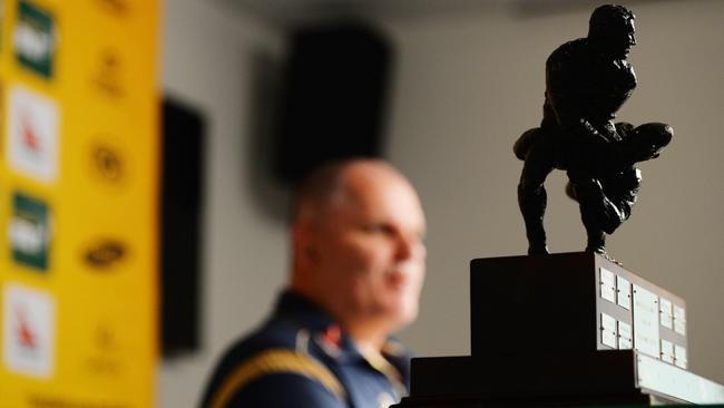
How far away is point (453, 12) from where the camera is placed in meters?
8.15

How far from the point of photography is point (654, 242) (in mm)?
1827

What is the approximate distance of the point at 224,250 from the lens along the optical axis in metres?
7.72

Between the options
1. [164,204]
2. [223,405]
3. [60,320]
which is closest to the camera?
[223,405]

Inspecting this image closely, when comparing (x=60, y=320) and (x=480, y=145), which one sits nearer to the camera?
(x=480, y=145)

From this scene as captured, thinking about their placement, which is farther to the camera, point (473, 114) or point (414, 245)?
point (414, 245)

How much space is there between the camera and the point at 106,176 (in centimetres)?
574

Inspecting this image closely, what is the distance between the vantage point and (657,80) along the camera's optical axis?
1.86m

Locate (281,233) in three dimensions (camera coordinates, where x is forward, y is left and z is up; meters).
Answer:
(8.42, 0.29, -0.11)

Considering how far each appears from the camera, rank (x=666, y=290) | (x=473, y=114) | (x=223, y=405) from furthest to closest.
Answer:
(x=223, y=405)
(x=473, y=114)
(x=666, y=290)

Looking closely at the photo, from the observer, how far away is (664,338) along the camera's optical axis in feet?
5.78

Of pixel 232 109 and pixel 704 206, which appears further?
pixel 232 109

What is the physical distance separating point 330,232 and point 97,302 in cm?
70

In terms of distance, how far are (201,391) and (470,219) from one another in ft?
17.7

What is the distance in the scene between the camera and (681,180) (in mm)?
1825

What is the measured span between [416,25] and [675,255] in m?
6.55

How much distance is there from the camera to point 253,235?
26.5 feet

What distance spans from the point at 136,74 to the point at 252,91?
7.37 feet

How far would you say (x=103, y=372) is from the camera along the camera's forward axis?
5539mm

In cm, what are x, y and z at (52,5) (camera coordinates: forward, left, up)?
(552, 73, 47)

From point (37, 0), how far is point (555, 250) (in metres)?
3.72

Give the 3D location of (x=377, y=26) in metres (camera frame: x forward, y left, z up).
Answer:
(8.29, -0.05, 0.63)

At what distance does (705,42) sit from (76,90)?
387cm
